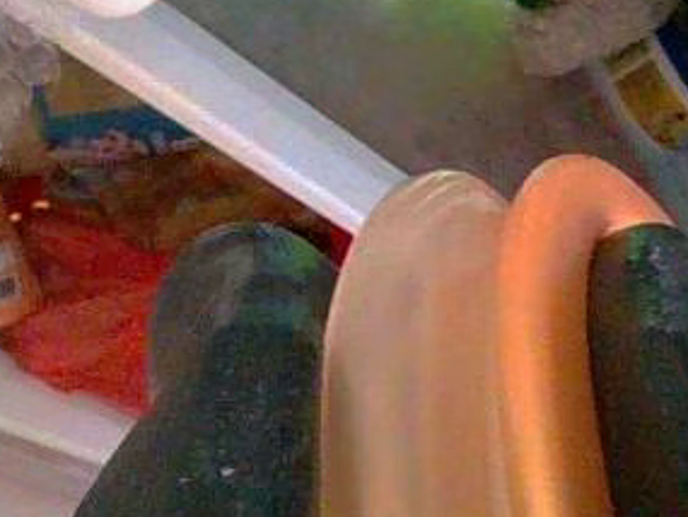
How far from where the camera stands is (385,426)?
78 mm

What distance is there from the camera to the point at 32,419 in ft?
1.501

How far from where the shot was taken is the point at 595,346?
0.081m

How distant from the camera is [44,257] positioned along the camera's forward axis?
46.5cm

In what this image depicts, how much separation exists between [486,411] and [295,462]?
1.6 centimetres

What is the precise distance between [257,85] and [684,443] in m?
0.264

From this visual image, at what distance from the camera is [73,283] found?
46.3 centimetres

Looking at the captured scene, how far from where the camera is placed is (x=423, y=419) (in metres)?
0.078

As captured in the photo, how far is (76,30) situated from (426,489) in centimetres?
19.1

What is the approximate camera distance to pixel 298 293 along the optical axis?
0.090 meters

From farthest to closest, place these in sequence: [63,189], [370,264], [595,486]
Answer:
[63,189]
[370,264]
[595,486]

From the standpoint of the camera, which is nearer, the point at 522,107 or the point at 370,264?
the point at 370,264

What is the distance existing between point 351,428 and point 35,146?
40.0 centimetres

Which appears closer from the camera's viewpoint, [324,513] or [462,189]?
[324,513]

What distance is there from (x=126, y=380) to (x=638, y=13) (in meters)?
0.322

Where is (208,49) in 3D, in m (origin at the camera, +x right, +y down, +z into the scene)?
(-0.041, -0.064, 0.303)

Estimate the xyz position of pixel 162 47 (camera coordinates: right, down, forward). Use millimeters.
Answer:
(-52, -60, 282)

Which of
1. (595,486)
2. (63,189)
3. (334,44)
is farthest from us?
(63,189)

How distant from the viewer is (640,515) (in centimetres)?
6.8

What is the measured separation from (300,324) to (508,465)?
2.2cm

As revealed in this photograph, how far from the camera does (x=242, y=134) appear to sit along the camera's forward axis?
0.297 m

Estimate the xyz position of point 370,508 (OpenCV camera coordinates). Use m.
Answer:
(0.002, 0.019, 0.075)

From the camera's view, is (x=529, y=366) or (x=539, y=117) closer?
(x=529, y=366)
